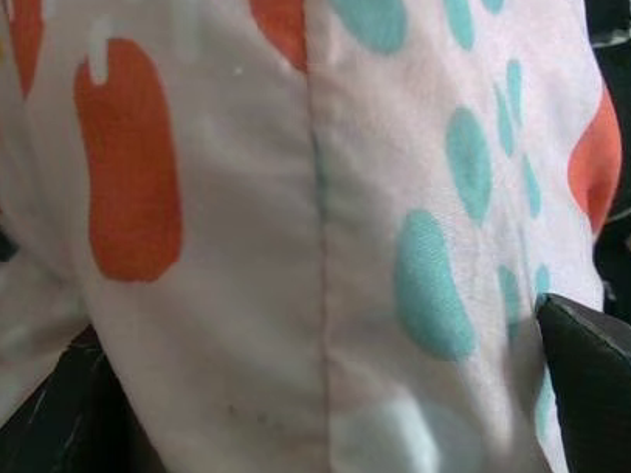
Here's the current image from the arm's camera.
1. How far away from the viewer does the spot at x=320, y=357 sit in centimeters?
Roughly 7 cm.
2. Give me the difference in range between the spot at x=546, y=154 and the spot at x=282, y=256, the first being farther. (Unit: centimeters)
Close to 6 cm.
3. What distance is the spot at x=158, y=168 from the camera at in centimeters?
That's 7 cm.
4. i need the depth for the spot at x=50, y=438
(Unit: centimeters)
It's about 7 cm away.
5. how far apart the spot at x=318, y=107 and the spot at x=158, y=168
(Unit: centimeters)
That's roughly 2 cm.
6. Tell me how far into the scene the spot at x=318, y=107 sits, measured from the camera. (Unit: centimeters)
Its depth is about 7 cm.
